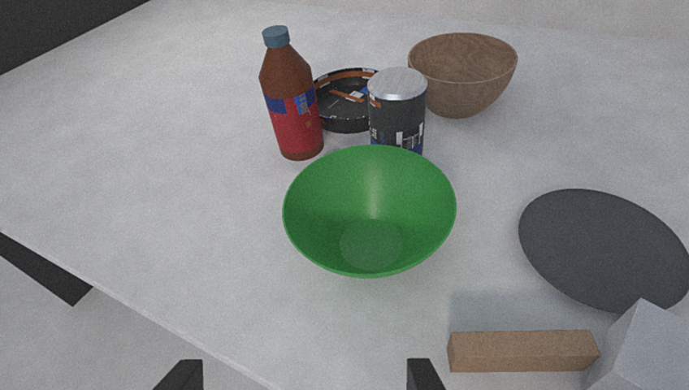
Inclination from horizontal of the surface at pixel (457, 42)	83°
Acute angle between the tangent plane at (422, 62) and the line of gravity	16°
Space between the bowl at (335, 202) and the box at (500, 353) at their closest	5.8cm
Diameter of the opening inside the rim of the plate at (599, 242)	14.8cm
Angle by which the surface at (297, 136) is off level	90°
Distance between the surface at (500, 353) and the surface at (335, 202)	21.7cm
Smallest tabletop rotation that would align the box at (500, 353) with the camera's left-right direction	1°
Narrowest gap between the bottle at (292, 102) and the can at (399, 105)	7.5cm
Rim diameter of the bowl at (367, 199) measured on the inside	16.2cm
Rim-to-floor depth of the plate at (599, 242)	0.9cm
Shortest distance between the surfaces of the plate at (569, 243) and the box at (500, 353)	3.8cm
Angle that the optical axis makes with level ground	47°
